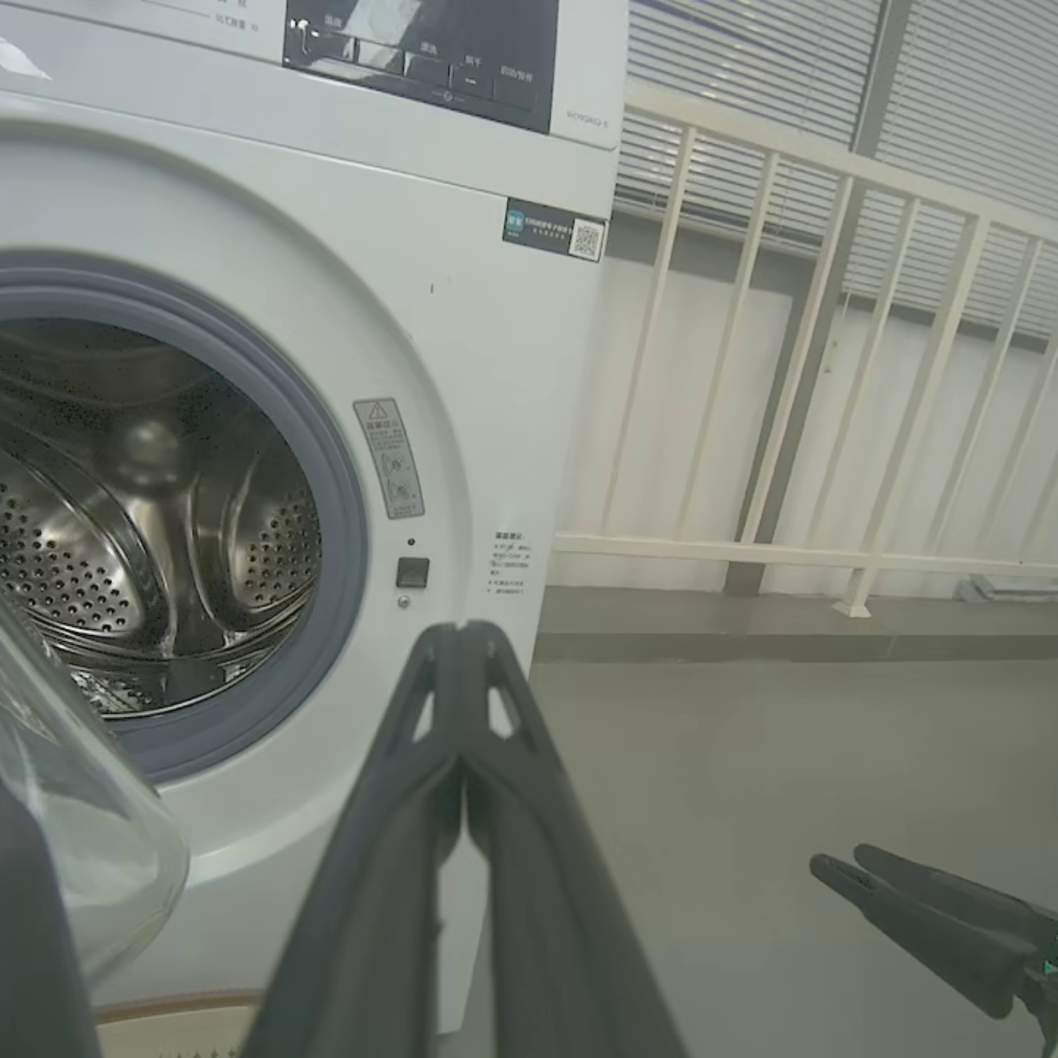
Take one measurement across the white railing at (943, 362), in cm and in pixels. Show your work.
True size: about 73.1 cm
Opposite edges: (899, 570), (980, 196)
Size in the image = sqrt((980 - 899)^2 + (570 - 196)^2) = 383 px
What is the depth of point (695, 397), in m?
1.405
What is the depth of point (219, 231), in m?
0.378
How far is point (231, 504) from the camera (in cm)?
73.8
